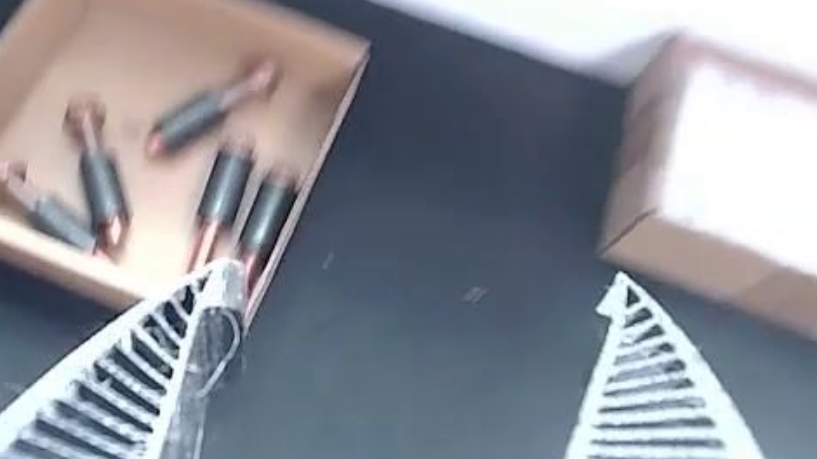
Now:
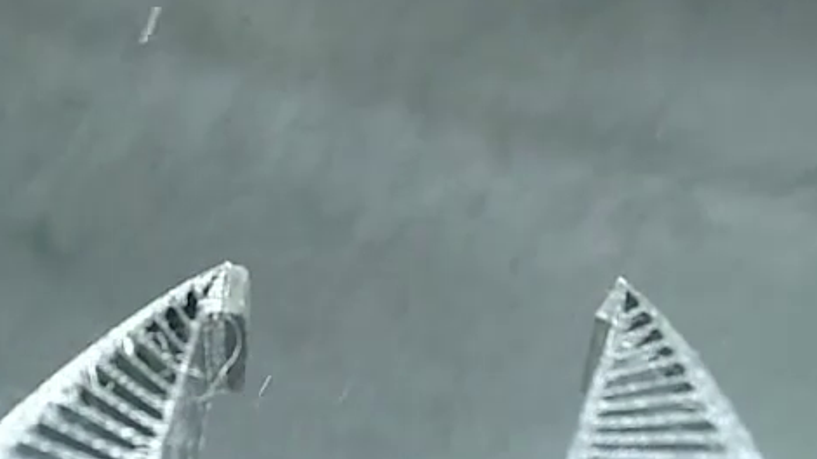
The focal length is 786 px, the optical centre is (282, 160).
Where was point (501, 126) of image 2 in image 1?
out of view
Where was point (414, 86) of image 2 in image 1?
out of view
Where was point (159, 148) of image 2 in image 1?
out of view
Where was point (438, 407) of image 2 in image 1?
out of view
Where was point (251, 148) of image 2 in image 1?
out of view
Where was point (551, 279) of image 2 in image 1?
out of view
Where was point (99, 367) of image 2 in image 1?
on the gripper
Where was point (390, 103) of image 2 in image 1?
out of view
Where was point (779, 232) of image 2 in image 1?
out of view
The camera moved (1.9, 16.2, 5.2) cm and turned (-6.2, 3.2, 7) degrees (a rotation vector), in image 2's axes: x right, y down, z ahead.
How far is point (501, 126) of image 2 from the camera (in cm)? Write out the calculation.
In image 1: out of view, so can't triangulate
Depth ≈ 28.0 cm
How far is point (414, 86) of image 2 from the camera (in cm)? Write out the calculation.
In image 1: out of view, so can't triangulate
Depth ≈ 28.5 cm
